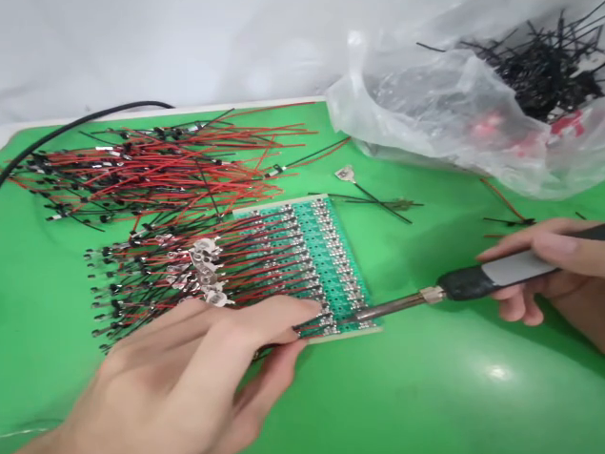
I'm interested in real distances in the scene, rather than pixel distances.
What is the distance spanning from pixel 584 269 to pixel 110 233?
27.0cm

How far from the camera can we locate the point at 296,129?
0.845 ft

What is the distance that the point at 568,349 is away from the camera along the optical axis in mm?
206

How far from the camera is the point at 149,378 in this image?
0.09 m

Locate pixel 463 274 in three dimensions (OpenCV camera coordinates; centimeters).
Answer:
(8.7, 3.5, 17.4)

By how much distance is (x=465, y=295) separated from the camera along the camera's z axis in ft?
0.55

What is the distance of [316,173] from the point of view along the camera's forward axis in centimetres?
24.7

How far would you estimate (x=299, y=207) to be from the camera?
8.65 inches

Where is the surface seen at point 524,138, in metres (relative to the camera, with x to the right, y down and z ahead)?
(0.128, -0.066, 0.203)

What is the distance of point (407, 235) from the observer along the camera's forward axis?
0.23m

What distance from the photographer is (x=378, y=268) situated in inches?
8.62

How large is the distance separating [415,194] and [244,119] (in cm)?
15.7

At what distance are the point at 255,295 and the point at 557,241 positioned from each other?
161 millimetres

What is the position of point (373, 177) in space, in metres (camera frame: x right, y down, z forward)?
(0.053, -0.049, 0.251)

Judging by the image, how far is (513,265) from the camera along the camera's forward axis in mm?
167
